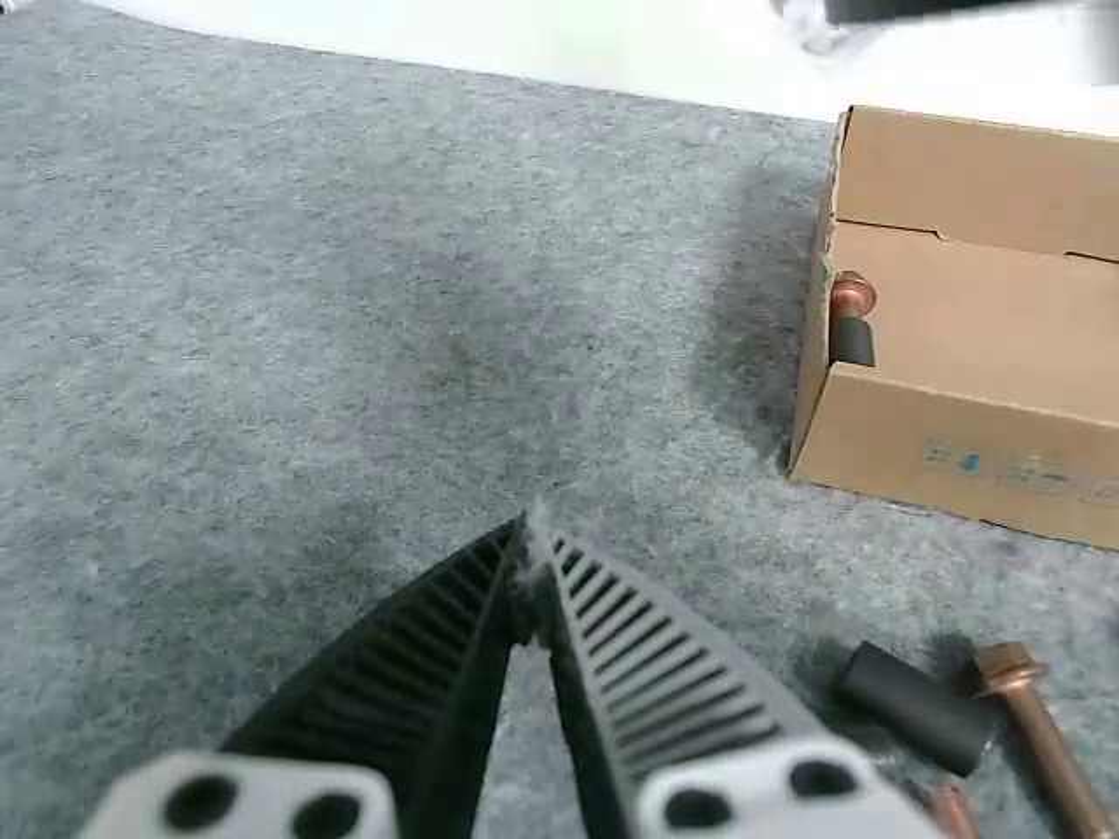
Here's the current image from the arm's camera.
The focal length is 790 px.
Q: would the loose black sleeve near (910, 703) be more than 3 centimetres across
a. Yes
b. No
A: b. No
